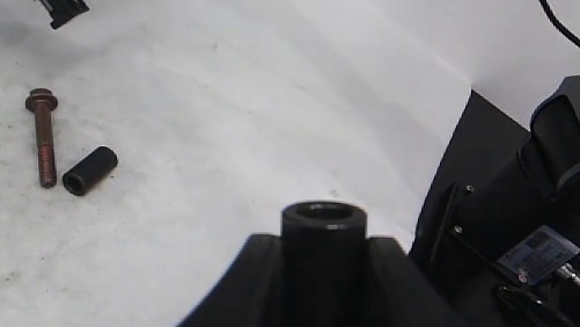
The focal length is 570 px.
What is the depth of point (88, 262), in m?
0.335
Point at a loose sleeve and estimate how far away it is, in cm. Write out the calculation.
Pixel: (89, 169)
Opposite edges: (67, 189), (113, 152)
Size in the image = sqrt((113 - 67)**2 + (189 - 152)**2) = 59 px
Physical size ~ 3.6 cm
Distance from the camera = focal length * physical size / size in the image = 570 * 3.6 / 59 = 34.8 cm
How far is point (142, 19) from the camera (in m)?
0.520
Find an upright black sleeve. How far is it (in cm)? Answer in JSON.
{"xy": [321, 293], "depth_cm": 10.7}
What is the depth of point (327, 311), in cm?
10.7
